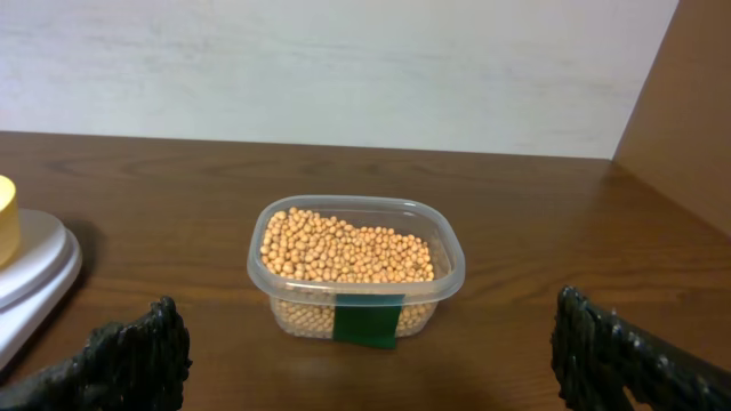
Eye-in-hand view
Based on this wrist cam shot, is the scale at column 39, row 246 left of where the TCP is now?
Yes
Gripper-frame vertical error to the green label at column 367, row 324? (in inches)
Down by 5 in
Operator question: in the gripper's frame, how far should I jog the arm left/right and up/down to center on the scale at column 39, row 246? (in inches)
Left by 10 in, down by 3 in
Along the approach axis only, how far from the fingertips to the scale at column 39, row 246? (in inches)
~7 in
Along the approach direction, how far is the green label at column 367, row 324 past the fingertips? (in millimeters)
~135 mm
